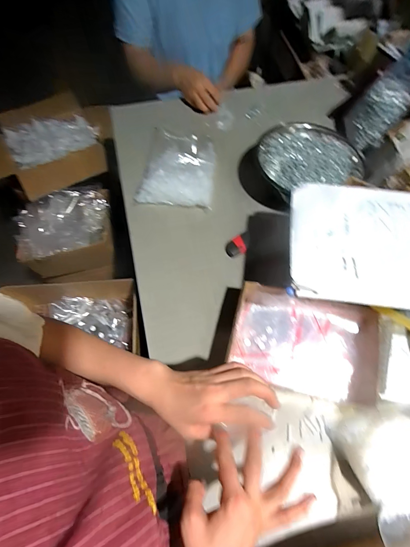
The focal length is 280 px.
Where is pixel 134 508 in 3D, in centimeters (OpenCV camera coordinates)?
(-6.2, 21.0, 21.8)

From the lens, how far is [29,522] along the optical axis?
169 mm

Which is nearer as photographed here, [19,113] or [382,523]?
[382,523]

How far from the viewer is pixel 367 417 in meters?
0.411

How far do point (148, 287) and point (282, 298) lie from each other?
0.290 meters

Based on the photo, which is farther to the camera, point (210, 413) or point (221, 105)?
point (221, 105)

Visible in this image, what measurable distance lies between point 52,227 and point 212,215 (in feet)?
1.963

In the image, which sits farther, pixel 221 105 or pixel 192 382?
pixel 221 105

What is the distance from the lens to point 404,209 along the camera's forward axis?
47.0 cm

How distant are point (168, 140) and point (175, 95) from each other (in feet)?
0.647

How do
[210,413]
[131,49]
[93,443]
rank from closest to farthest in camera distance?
1. [93,443]
2. [210,413]
3. [131,49]

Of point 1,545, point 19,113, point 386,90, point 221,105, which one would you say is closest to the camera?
point 1,545

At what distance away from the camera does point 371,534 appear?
348mm

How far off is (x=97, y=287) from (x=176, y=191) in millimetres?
292

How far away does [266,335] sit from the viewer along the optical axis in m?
0.506

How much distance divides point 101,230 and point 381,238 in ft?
2.797

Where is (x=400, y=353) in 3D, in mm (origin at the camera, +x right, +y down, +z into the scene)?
(386, 161, 508)

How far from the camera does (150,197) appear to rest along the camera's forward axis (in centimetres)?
69.3

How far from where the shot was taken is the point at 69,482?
20.9cm

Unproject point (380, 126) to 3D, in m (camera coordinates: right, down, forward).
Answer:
(0.431, -0.343, 0.717)

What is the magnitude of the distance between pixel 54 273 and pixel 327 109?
1.008m

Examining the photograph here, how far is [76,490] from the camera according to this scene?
211mm

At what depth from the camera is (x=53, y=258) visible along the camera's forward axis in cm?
96.1
